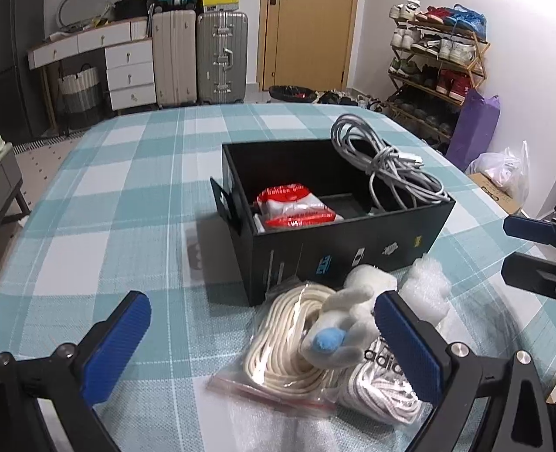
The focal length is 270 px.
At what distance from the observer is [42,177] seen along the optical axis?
1.052m

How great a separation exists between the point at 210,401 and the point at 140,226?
0.180 meters

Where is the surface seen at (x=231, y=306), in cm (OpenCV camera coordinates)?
(-3.4, 6.0, 19.0)

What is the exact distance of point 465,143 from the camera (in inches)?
44.40

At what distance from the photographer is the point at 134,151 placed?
357mm

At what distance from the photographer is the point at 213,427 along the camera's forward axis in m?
0.122

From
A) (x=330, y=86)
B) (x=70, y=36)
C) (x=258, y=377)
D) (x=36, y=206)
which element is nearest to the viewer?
(x=258, y=377)

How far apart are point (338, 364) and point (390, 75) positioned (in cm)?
196.3

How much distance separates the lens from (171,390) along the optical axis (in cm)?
13.5

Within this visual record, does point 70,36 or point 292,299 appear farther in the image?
point 70,36

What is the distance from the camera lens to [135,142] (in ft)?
1.246

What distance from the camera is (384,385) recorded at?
0.125 meters

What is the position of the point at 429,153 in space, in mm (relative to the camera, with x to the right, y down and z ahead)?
(306, -141, 460)

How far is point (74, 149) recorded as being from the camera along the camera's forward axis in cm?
35.5

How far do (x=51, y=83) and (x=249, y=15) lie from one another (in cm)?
178.7

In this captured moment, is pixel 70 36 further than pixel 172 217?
Yes

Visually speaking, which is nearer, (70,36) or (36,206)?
(36,206)

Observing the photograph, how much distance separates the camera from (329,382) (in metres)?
0.136

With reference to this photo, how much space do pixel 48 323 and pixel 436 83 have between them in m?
1.850

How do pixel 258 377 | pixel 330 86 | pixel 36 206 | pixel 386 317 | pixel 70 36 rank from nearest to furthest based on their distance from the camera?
1. pixel 386 317
2. pixel 258 377
3. pixel 36 206
4. pixel 70 36
5. pixel 330 86

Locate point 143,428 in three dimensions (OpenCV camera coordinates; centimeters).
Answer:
(-7.8, 12.4, 11.1)

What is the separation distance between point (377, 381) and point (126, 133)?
0.504 m

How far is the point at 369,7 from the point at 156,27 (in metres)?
1.878
